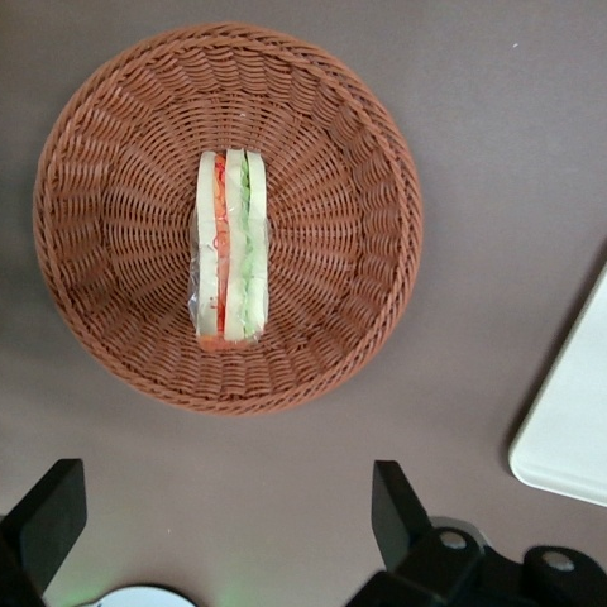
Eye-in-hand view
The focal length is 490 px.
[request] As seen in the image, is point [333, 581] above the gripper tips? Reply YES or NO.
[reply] NO.
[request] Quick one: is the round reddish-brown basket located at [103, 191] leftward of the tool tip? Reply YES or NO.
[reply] YES.
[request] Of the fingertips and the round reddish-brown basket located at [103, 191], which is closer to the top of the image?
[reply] The round reddish-brown basket located at [103, 191].
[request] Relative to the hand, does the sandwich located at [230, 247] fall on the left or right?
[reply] Left.
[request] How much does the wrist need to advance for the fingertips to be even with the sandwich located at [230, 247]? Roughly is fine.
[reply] 7in.
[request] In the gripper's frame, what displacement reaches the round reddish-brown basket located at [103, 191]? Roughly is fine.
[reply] 5in to the left, then 4in up, then 10in forward.
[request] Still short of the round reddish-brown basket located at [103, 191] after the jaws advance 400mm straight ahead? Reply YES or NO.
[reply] NO.
